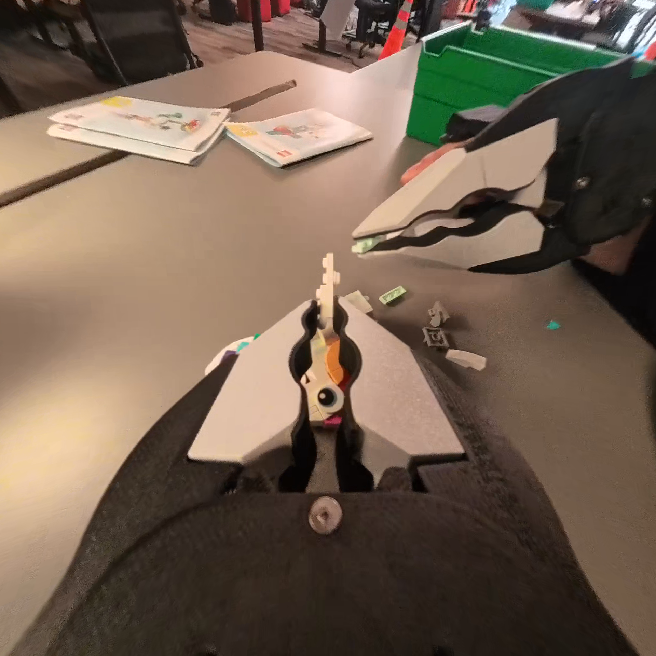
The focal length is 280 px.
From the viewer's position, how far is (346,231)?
0.278 metres

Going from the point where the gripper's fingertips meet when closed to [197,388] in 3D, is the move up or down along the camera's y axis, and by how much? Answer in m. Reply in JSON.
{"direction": "down", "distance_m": 0.033}

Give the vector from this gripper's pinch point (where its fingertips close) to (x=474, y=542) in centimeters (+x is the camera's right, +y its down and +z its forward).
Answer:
(2.5, 5.2, -10.5)

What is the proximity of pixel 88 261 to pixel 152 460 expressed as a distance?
0.239 meters

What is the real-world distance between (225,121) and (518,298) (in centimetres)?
42.6

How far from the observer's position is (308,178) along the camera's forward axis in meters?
0.327

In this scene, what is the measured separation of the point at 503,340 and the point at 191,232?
287mm

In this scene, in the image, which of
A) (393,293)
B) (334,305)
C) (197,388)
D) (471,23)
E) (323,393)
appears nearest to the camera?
(197,388)

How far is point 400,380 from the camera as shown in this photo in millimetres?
84

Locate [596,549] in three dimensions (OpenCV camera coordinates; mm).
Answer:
(142, 117, 146)

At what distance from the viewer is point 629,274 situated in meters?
0.240

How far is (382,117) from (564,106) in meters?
0.414

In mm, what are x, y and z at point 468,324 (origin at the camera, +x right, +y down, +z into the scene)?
(115, -3, 224)

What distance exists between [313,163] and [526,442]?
361 mm

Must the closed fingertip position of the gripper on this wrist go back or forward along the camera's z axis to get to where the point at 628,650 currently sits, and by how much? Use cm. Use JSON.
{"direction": "back", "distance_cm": 11.2}

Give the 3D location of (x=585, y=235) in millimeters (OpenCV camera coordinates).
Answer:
(142, -51, 152)

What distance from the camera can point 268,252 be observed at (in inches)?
9.86

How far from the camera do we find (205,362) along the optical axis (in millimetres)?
185

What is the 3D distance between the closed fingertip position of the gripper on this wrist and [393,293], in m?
0.098

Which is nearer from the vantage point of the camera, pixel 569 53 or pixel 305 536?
pixel 305 536

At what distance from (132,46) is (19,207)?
1.920m

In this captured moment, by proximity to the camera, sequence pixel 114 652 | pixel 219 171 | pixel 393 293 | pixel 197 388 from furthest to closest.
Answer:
pixel 219 171 > pixel 393 293 > pixel 197 388 > pixel 114 652

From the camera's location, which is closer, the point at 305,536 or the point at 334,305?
the point at 305,536

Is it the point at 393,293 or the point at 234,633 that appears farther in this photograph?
the point at 393,293

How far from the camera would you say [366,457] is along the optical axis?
0.072 m

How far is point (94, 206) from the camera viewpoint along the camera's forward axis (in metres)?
0.263

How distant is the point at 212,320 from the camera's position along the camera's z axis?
20.3 cm
